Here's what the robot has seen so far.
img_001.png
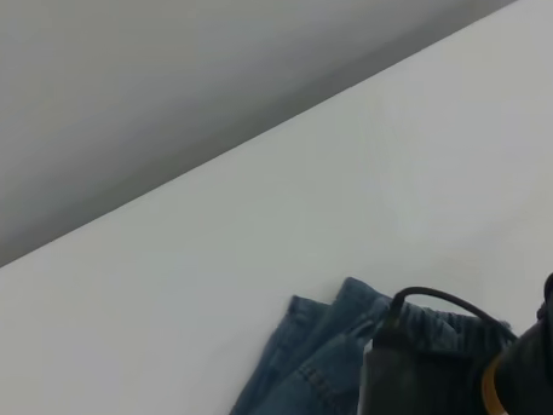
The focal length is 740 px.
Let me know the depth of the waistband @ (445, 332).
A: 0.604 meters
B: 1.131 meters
A
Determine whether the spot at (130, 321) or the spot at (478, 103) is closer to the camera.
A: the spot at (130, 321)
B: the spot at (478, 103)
A
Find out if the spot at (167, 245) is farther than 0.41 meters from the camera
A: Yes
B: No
A
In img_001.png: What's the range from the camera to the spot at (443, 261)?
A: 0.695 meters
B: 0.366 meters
A
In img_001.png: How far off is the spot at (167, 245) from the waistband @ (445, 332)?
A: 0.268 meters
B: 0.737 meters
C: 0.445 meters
A
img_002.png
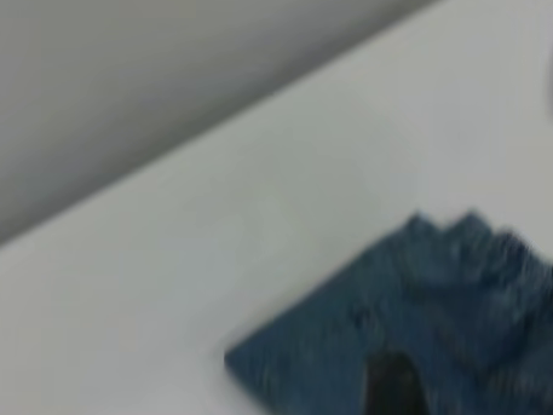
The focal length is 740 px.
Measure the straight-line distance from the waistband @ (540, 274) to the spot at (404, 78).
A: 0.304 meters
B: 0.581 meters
A
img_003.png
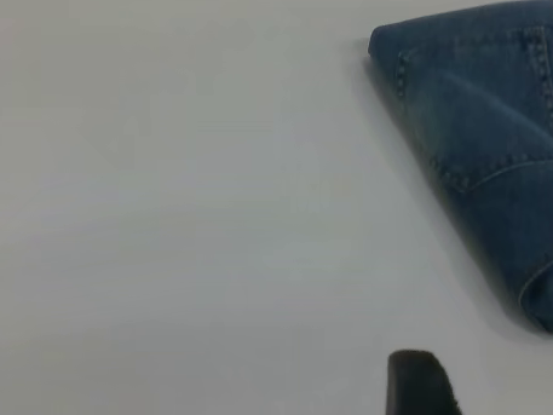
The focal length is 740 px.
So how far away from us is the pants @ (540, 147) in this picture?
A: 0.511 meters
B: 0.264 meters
A
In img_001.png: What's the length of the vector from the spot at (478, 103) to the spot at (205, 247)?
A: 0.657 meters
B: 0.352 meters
B
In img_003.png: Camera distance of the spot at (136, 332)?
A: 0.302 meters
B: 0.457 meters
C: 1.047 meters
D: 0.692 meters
B
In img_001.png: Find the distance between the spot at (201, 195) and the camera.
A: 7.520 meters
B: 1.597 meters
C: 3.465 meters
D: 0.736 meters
D
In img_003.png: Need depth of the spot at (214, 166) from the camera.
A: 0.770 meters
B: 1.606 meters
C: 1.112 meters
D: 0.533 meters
D
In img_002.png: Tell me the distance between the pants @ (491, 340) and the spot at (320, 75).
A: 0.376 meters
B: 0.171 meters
A
